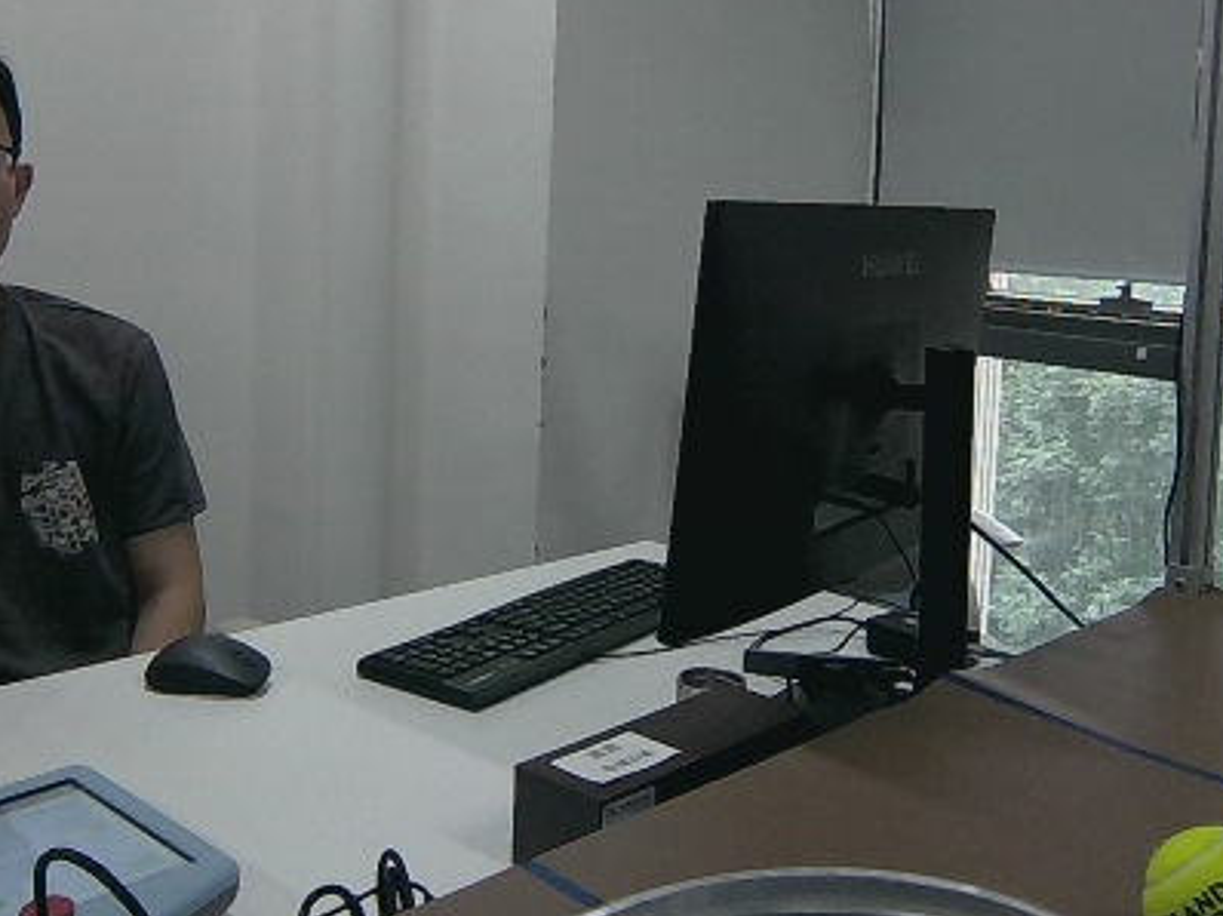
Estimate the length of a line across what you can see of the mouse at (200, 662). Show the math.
True span ≈ 9.9 cm
Opposite edges: (152, 660), (269, 667)
Span in the image = √((269 - 152)² + (667 - 660)²) = 117 px
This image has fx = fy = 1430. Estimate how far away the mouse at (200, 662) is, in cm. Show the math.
Distance from the camera = focal length · true span / span in the image = 1430 · 9.9 / 117 = 121.0 cm
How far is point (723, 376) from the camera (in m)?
0.990
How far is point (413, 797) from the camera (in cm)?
103.3
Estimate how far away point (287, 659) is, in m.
1.303
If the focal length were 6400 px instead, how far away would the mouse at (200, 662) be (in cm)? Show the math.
Distance from the camera = focal length · true span / span in the image = 6400 · 9.9 / 117 = 541.5 cm
